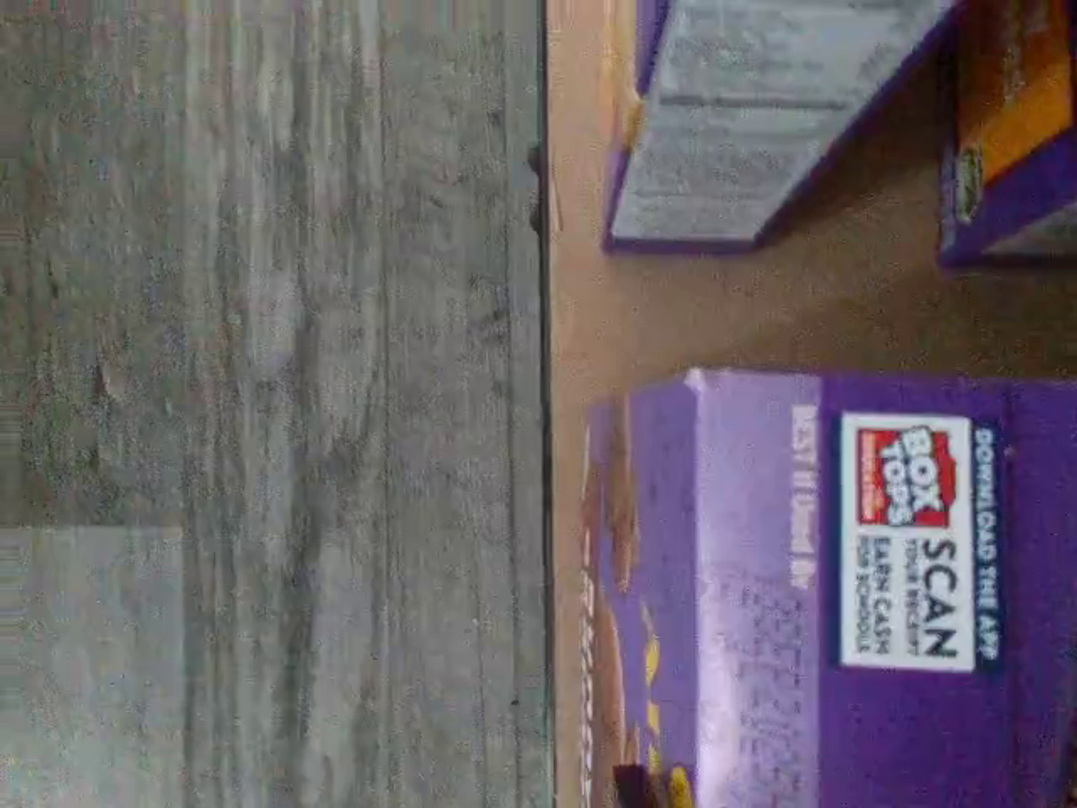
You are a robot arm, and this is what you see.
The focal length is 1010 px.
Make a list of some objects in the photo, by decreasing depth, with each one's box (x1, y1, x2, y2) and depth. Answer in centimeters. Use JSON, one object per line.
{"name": "purple cardboard box", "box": [941, 0, 1077, 266], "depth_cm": 27.1}
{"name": "purple cardboard box", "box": [604, 0, 959, 252], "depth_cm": 19.6}

